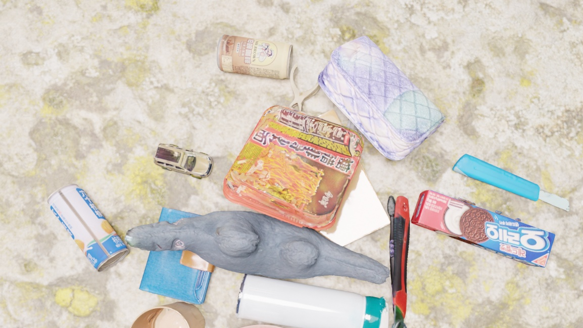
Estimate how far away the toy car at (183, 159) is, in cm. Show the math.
Edge pixels: (155, 153), (212, 169)
Real size: about 9.3 cm
Size in the image = sqrt((212 - 155)^2 + (169 - 153)^2) = 59 px
Focal length: about 460 px
Distance from the camera = focal length * real size / size in the image = 460 * 9.3 / 59 = 72.5 cm
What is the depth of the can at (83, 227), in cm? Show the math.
Edge pixels: (59, 189), (116, 264)
Real size: about 14.3 cm
Size in the image = sqrt((116 - 59)^2 + (264 - 189)^2) = 94 px
Distance from the camera = focal length * real size / size in the image = 460 * 14.3 / 94 = 70.0 cm
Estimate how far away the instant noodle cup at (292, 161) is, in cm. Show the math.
Edge pixels: (243, 145), (348, 186)
Real size: about 16.4 cm
Size in the image = sqrt((348 - 243)^2 + (186 - 145)^2) = 113 px
Distance from the camera = focal length * real size / size in the image = 460 * 16.4 / 113 = 66.8 cm
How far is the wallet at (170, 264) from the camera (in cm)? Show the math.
Edge pixels: (192, 213), (170, 298)
Real size: about 13.4 cm
Size in the image = sqrt((192 - 170)^2 + (298 - 213)^2) = 88 px
Distance from the camera = focal length * real size / size in the image = 460 * 13.4 / 88 = 70.0 cm
